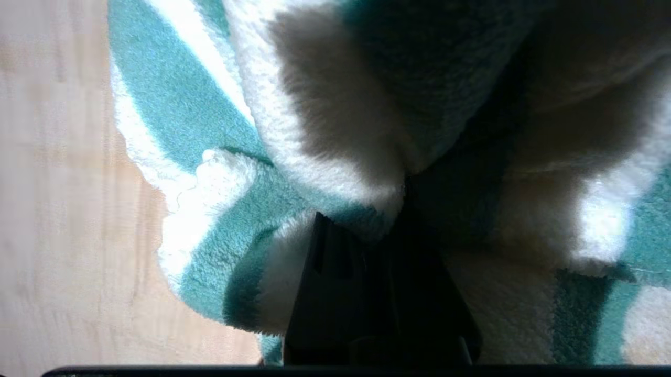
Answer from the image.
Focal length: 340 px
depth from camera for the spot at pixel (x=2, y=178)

13.3 cm

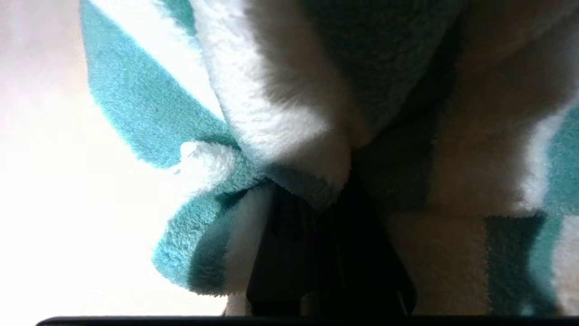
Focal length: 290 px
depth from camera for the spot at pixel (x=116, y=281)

18.3 cm

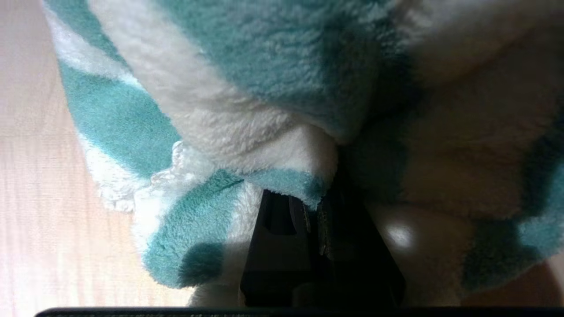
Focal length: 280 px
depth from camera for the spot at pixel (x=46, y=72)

17.8 cm

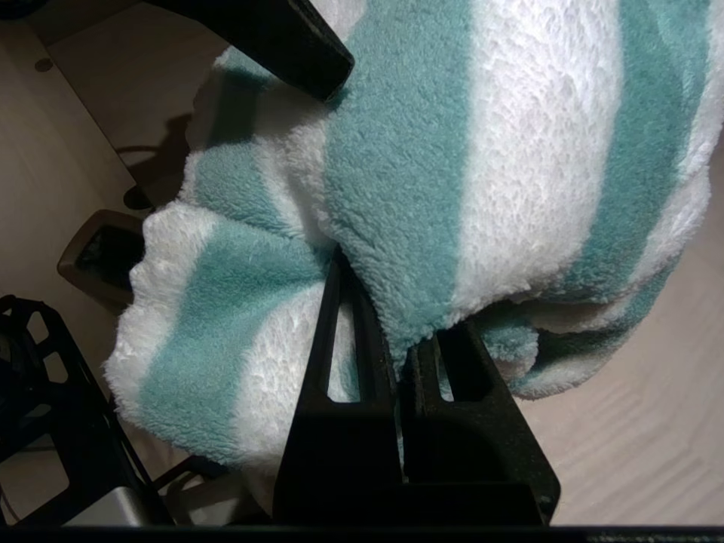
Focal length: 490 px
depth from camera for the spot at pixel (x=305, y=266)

11.8 cm

